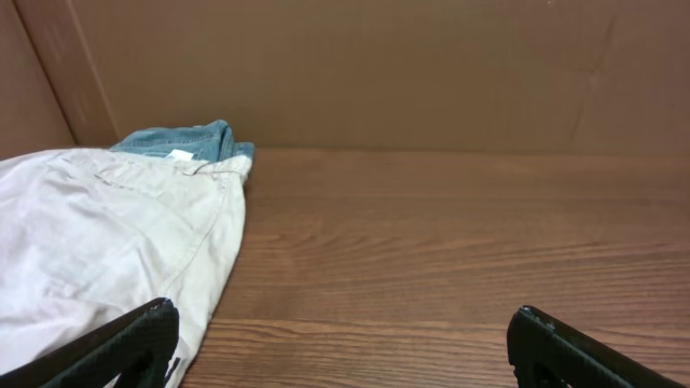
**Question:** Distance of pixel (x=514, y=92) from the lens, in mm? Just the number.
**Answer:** 569

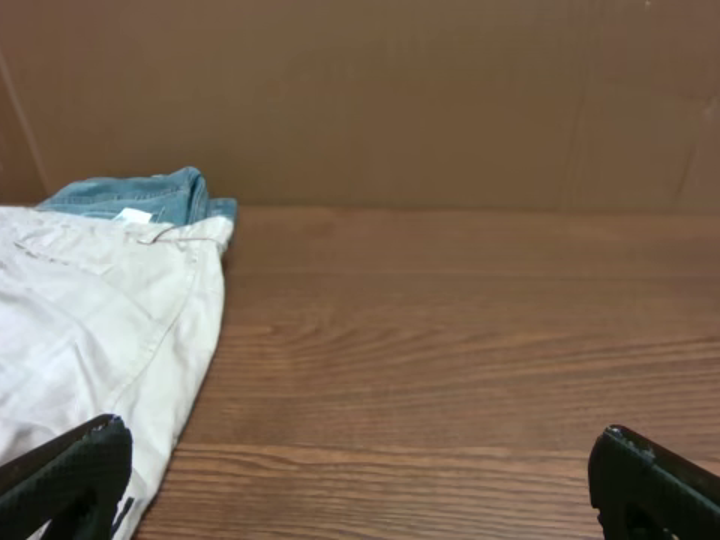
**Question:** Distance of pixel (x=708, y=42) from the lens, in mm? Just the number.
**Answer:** 514

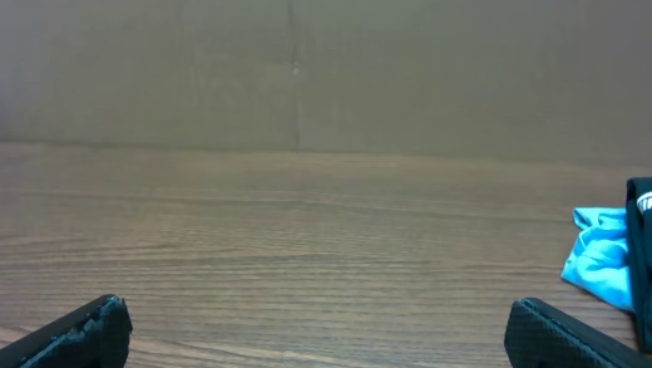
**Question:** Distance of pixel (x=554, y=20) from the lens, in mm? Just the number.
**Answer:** 515

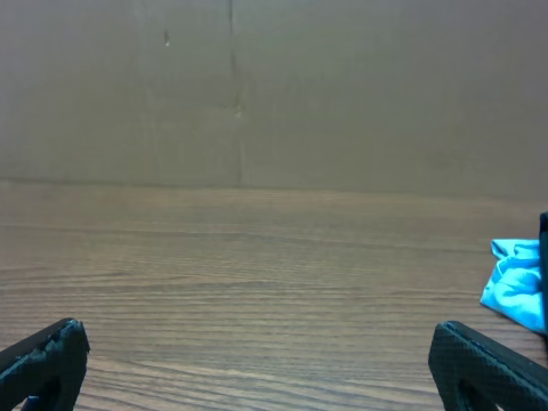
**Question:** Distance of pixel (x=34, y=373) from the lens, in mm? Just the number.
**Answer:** 72

